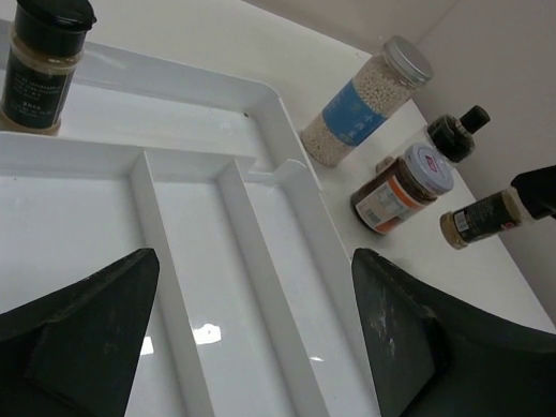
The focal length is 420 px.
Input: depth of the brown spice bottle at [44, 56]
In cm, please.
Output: 23.5 centimeters.
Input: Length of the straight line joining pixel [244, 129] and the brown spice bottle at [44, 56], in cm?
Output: 22.9 centimeters.
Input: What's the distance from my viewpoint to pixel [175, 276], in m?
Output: 0.266 meters.
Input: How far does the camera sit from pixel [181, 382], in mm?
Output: 257 millimeters.
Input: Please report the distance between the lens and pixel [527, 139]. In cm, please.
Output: 70.9 centimeters.
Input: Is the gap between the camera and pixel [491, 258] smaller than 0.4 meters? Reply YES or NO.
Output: NO.
